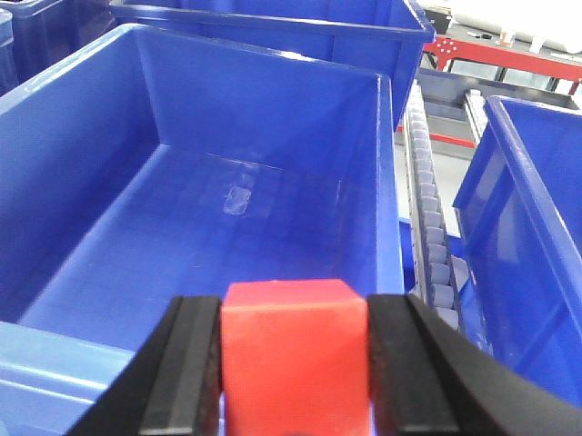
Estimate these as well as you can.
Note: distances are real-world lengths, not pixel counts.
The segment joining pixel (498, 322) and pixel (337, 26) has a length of 44.1 cm.
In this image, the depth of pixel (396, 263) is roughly 30.5 cm.
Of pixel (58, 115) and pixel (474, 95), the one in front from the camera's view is pixel (58, 115).
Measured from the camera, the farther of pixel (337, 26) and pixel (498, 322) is pixel (337, 26).
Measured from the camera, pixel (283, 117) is 62.8 cm away.
